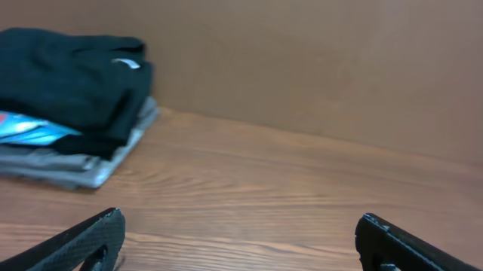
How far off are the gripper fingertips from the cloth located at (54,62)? 40.5 centimetres
